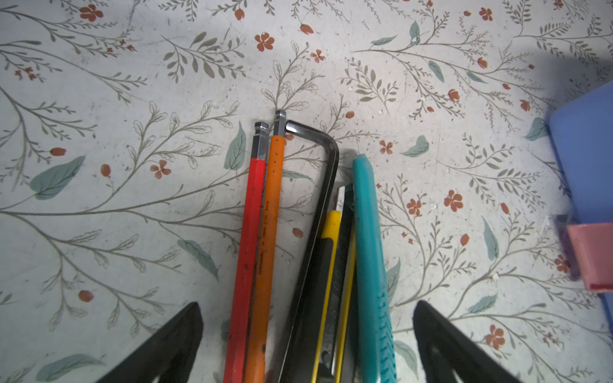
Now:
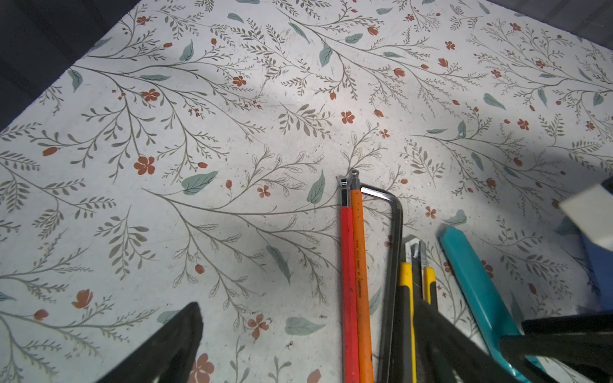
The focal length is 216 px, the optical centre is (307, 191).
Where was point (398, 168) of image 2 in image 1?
[341, 99]
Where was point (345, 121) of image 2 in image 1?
[262, 47]
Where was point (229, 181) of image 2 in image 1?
[105, 166]
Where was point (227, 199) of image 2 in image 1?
[108, 192]
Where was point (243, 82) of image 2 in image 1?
[98, 14]
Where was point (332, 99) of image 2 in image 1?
[239, 18]
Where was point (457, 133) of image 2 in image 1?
[409, 39]
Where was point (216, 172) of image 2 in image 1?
[83, 157]
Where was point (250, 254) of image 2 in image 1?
[156, 258]
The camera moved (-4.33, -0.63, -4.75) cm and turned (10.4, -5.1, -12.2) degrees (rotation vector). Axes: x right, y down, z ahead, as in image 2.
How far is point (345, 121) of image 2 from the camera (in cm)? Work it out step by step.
Match in image 1: (262, 47)
Lens distortion: small, but non-square pixels can throw off triangulation
Estimated depth ≈ 24.5 cm
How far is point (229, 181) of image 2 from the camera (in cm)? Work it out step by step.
Match in image 1: (105, 166)
Lens distortion: small
Without the rotation = (105, 166) rotated by (-10.4, 5.1, 12.2) degrees = (147, 169)
Disparity in x = 147 - 229 = -82 px
Pixels from centre = 147 - 307 = -160 px
Depth = (focal length × move right - pixels from centre × move ahead) / disparity = (216 × (-4.33) - (-160) × (-4.75)) / (-82) = (-935.28 - 760) / (-82) = -1695.28 / (-82) = 20.7 cm
